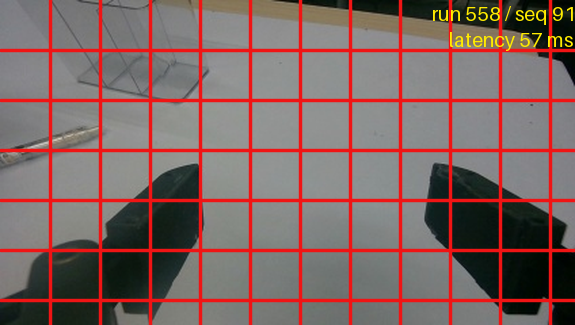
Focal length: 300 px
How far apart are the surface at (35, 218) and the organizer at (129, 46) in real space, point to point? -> About 14 cm apart.
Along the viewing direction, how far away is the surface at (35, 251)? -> Roughly 18 cm from the viewpoint.
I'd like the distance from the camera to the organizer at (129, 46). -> About 23 cm from the camera.
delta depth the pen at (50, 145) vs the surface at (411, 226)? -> It's 4 cm deeper.
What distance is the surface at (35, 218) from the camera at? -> 20 cm from the camera.
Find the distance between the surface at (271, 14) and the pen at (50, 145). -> About 32 cm.
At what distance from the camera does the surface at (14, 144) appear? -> About 24 cm.
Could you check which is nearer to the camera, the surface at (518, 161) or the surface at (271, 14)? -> Pretty sure it's the surface at (518, 161).
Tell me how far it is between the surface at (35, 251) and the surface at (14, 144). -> Around 12 cm.
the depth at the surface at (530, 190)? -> Somewhere near 20 cm.
